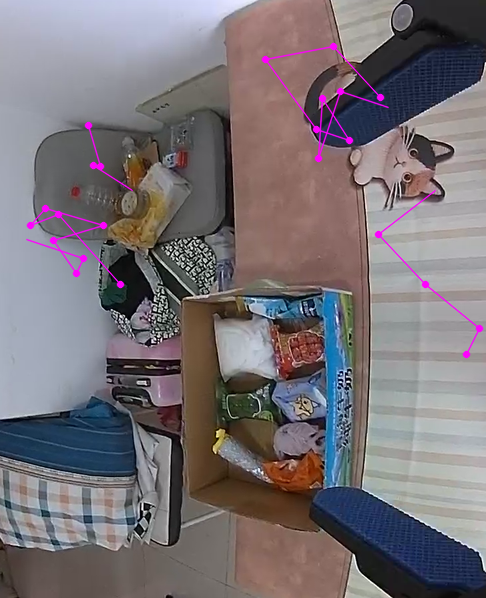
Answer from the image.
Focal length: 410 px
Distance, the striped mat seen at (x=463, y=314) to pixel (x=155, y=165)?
~96.2 cm.

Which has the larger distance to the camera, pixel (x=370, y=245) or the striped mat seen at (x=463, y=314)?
Pixel (x=370, y=245).

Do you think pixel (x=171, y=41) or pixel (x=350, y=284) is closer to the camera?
Pixel (x=350, y=284).

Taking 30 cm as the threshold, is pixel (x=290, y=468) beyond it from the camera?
Yep.

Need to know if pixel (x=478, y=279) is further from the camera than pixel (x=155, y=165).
Nope.

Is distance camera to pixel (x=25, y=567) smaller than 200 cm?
Nope.

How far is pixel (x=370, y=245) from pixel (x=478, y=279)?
~16.5 cm.

